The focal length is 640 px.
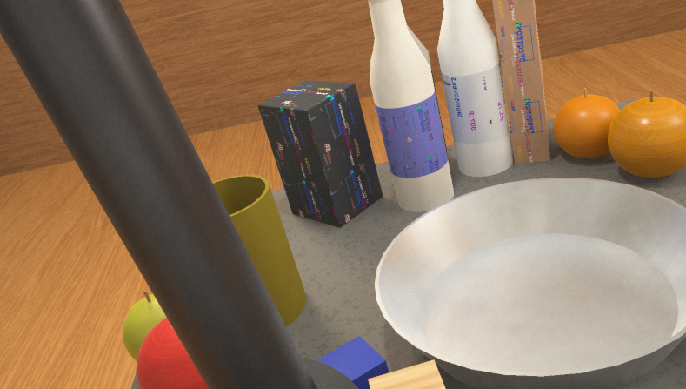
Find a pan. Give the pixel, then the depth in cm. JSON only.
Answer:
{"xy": [549, 285], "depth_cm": 49.8}

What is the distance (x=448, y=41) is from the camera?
0.64 m

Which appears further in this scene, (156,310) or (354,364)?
(156,310)

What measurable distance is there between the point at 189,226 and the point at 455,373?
0.24 m

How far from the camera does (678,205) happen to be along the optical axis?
478 millimetres

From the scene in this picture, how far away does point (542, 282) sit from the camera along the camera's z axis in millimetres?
504

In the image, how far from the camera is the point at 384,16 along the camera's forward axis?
58.2 centimetres

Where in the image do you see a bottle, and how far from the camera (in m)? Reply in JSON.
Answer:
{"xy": [406, 107], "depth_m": 0.605}

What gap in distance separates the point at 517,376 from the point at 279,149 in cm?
37.8

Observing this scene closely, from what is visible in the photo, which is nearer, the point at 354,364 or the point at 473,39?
the point at 354,364

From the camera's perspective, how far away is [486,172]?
0.69m

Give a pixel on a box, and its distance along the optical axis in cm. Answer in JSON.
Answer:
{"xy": [323, 150], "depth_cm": 63.2}

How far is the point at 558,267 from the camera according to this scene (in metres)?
0.52

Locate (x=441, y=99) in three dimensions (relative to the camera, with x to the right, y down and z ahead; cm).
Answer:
(43.2, -41.6, 281.6)

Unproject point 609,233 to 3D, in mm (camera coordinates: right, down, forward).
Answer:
(221, 32, 529)

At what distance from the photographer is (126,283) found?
2.05 meters

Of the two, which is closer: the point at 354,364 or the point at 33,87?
the point at 33,87

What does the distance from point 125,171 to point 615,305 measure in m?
0.37

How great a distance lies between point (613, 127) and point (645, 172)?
51 millimetres

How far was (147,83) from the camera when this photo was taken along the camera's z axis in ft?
0.77
